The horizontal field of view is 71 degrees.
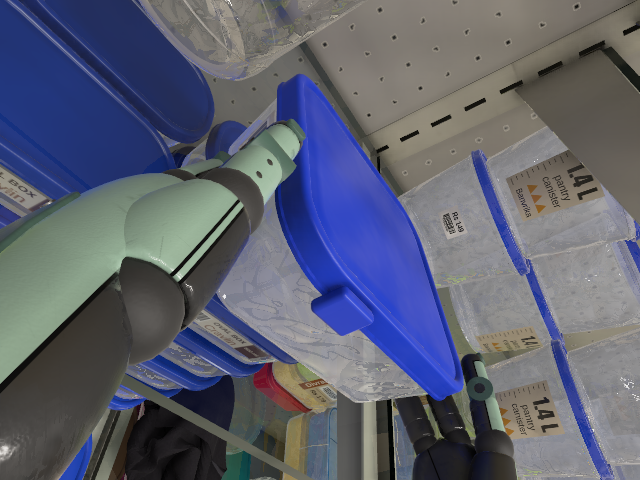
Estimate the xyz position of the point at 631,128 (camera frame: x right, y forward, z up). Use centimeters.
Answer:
(25.6, 37.1, 9.2)

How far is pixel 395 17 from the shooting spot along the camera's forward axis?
0.448 meters

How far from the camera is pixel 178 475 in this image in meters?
0.523

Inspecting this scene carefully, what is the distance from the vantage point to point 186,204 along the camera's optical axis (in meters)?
0.089

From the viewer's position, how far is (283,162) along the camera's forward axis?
0.430ft

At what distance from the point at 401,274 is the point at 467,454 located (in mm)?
99

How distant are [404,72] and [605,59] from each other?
0.193 meters

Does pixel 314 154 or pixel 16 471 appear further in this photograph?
pixel 314 154

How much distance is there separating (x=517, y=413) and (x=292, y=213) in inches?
17.15

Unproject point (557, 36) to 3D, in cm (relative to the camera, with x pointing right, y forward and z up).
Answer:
(23.7, 45.1, 20.3)

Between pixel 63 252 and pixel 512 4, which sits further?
pixel 512 4

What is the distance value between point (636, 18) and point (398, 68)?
0.745 feet

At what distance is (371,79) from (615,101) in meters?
0.232

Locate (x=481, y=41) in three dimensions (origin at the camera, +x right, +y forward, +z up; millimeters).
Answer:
(164, 459, 202)

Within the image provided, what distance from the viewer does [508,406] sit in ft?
1.611

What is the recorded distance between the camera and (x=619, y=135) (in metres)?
0.373

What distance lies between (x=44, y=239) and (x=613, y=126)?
0.439m

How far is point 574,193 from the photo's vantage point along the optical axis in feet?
1.384

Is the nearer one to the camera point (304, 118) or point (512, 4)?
point (304, 118)

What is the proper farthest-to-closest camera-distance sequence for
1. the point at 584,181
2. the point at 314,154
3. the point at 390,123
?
the point at 390,123 > the point at 584,181 > the point at 314,154

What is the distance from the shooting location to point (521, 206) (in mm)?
446

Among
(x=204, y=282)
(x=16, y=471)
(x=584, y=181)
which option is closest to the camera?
(x=16, y=471)

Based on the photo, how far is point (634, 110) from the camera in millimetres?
381
